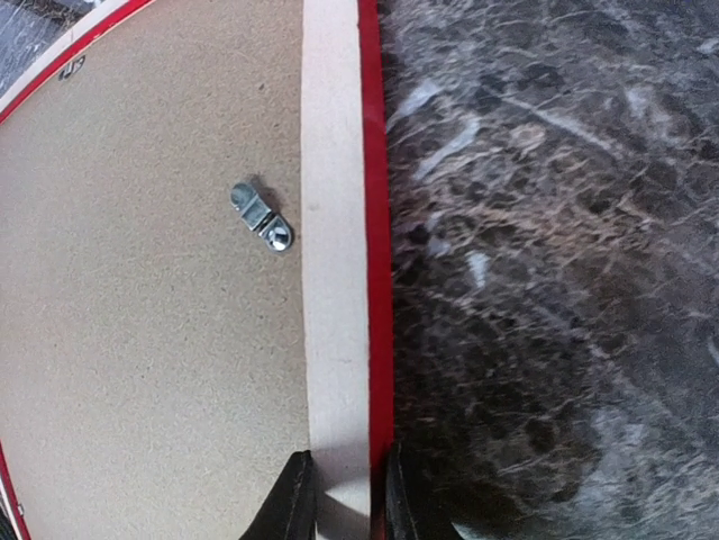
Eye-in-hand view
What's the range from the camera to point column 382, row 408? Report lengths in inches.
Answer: Roughly 3.6 in.
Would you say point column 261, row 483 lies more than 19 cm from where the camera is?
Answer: Nope
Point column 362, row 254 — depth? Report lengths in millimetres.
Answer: The depth is 89 mm.
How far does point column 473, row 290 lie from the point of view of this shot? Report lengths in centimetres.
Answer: It's 9.3 cm away.
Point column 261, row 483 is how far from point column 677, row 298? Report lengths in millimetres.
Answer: Roughly 132 mm in a straight line.
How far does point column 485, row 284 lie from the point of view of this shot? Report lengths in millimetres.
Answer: The depth is 92 mm.
